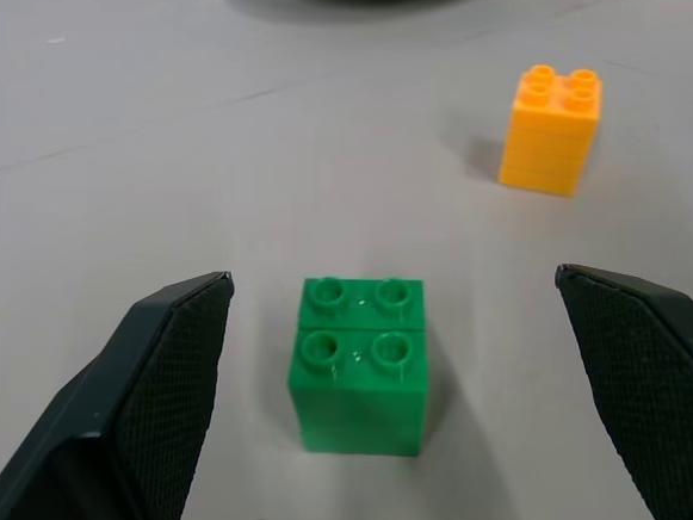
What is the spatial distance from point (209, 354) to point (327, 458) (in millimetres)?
55

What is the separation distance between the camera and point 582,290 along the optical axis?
9.1 cm

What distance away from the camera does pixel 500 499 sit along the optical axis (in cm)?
11.4

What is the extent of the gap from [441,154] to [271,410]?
14.0cm

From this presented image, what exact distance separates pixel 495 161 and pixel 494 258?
6.2cm

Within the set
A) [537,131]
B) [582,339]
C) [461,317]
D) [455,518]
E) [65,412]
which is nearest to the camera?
[65,412]

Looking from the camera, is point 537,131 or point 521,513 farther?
point 537,131

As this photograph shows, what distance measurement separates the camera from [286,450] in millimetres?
126

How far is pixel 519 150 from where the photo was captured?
187 millimetres

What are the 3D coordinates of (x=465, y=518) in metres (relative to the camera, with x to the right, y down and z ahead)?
(0.029, 0.062, 0.112)

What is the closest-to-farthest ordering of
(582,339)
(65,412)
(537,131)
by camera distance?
(65,412) → (582,339) → (537,131)

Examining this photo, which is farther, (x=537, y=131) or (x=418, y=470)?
(x=537, y=131)

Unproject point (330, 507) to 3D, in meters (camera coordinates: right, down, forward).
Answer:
(-0.004, 0.062, 0.116)

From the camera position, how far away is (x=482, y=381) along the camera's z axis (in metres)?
0.14

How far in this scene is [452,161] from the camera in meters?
0.21

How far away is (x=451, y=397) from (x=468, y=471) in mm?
21

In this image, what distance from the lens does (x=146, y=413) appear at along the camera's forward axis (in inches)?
2.49

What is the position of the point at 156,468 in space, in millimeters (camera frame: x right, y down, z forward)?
(-26, 29, 65)

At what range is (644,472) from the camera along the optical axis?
0.233 ft

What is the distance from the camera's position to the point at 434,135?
0.748 feet

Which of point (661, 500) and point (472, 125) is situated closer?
point (661, 500)

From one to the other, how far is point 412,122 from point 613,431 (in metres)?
0.19

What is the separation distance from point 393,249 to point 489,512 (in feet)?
0.30
